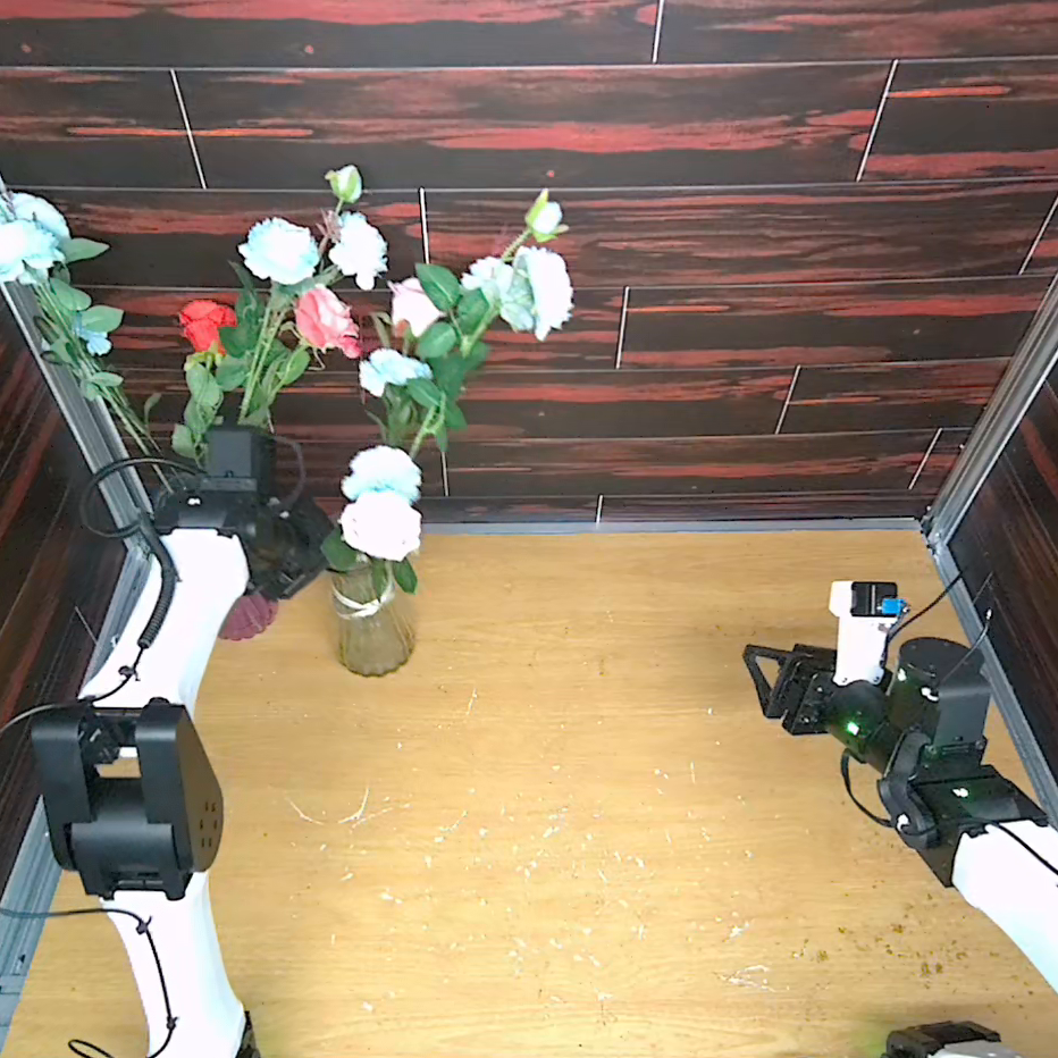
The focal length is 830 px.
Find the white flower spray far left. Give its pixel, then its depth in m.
(24, 238), 0.807 m
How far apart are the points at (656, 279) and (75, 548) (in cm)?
80.0
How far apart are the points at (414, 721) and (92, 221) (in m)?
0.66
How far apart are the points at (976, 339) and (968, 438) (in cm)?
15.9
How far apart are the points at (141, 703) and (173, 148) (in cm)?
61.9
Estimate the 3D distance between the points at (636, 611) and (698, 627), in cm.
8.5
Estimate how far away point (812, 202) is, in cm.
87.5
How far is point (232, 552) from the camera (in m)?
0.64
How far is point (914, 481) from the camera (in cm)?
120.4
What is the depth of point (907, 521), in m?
1.25
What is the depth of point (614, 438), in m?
1.09
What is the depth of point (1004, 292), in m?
0.97
